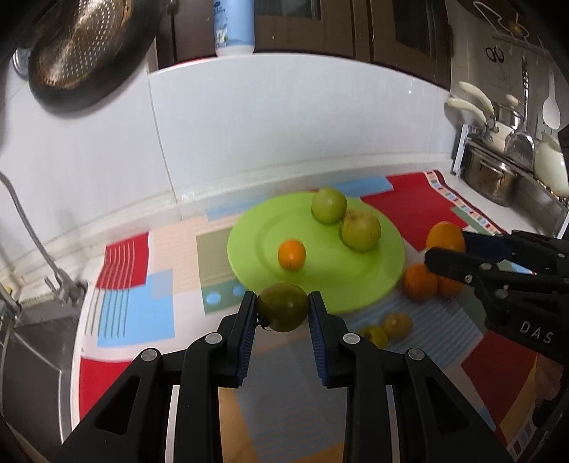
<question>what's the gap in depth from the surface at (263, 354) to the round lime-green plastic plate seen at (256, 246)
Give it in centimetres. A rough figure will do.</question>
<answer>9 cm</answer>
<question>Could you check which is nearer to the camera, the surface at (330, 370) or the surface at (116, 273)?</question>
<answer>The surface at (330, 370)</answer>
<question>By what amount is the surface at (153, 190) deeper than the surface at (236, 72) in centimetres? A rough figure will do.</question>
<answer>6 cm</answer>
